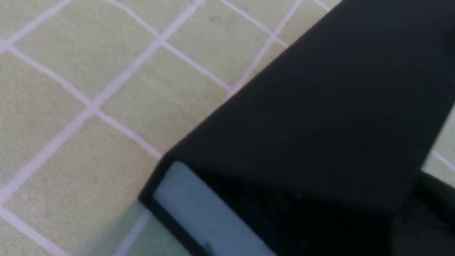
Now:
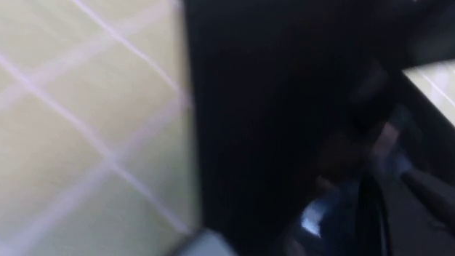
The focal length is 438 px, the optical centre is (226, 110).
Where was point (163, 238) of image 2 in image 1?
[136, 173]
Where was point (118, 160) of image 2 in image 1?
[84, 107]
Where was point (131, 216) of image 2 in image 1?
[103, 157]
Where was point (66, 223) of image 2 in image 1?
[38, 171]
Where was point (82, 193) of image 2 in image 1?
[50, 143]
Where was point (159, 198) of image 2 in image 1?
[129, 137]
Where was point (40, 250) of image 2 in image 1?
[15, 198]
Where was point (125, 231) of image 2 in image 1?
[97, 172]
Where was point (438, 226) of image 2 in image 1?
on the gripper
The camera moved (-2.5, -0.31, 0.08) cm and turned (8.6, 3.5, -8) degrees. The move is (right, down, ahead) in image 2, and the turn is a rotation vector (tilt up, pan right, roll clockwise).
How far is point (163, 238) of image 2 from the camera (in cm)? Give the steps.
Match in image 1: (136, 173)
Lens distortion: small
Without the rotation = (136, 173) rotated by (-8.6, -3.5, 8) degrees = (91, 228)
Disparity in x = 91 - 163 = -72 px
Pixels from centre = 91 - 226 = -135 px
Depth = (focal length * move right - pixels from centre * move ahead) / disparity = (438 * (-2.5) - (-135) * 0.08) / (-72) = (-1095 - (-10.8)) / (-72) = -1084.2 / (-72) = 15.1 cm
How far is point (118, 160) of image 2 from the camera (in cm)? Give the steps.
Match in image 1: (84, 107)
Lens distortion: small
Without the rotation = (84, 107) rotated by (-8.6, -3.5, 8) degrees = (50, 151)
Disparity in x = 50 - 118 = -68 px
Pixels from centre = 50 - 226 = -176 px
Depth = (focal length * move right - pixels from centre * move ahead) / disparity = (438 * (-2.5) - (-176) * 0.08) / (-68) = (-1095 - (-14.08)) / (-68) = -1080.92 / (-68) = 15.9 cm
